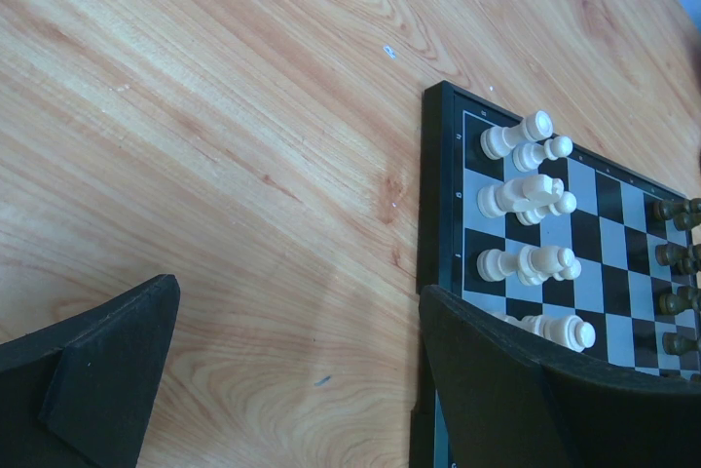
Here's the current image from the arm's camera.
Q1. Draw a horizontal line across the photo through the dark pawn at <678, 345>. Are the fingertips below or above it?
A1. Above

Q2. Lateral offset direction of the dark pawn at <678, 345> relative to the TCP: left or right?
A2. Right

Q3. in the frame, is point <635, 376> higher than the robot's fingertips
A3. No

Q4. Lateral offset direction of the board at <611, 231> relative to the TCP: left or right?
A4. Right

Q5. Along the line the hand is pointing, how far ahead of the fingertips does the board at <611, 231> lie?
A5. 10.4 cm

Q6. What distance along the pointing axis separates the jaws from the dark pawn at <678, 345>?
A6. 5.4 cm

